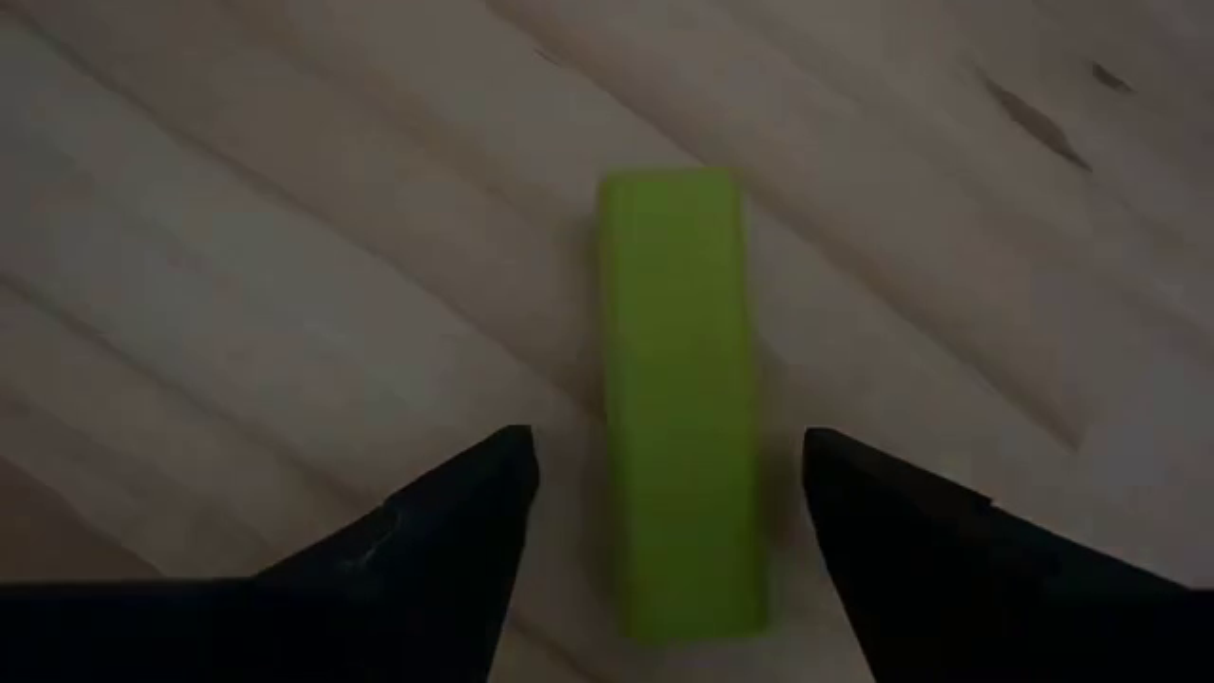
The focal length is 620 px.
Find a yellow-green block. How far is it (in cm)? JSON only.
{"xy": [672, 236], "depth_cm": 9.9}
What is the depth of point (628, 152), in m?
0.12
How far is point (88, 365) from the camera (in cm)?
10.3
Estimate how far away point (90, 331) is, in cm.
10.3
